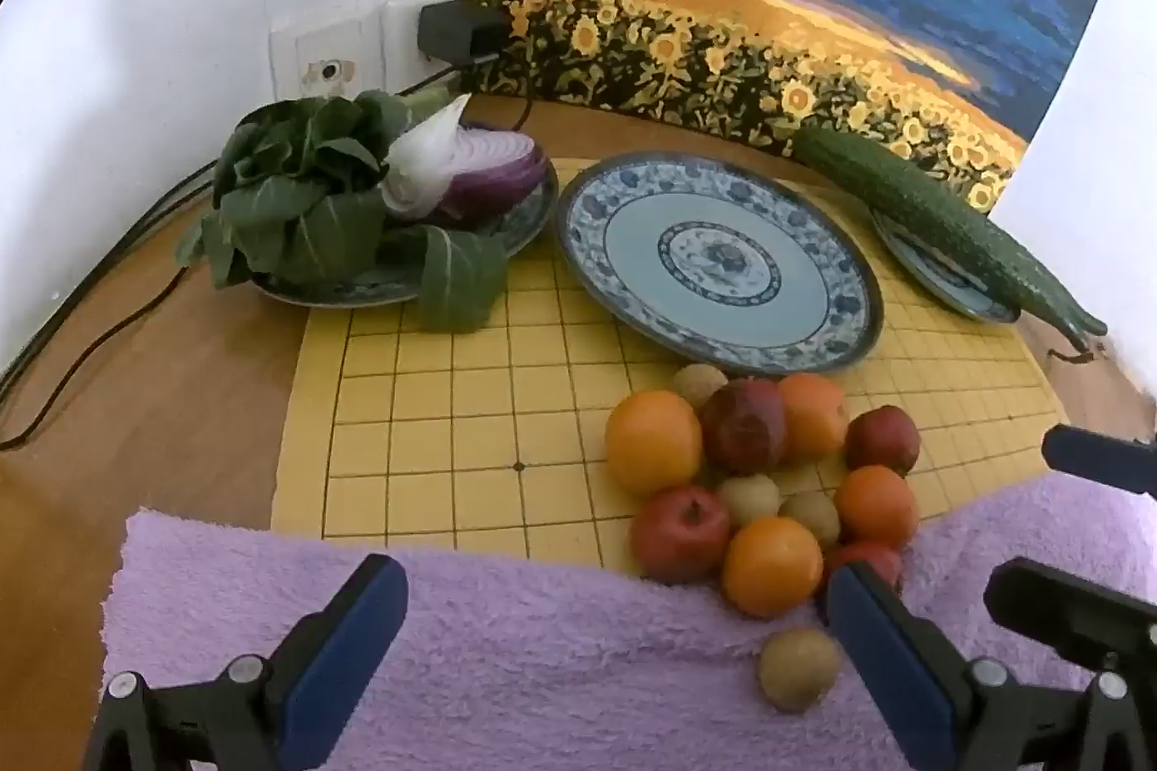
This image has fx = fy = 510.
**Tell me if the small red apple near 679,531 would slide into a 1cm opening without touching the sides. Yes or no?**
no

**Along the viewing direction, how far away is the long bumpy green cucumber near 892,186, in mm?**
about 279mm

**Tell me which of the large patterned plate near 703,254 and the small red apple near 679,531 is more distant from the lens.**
the large patterned plate

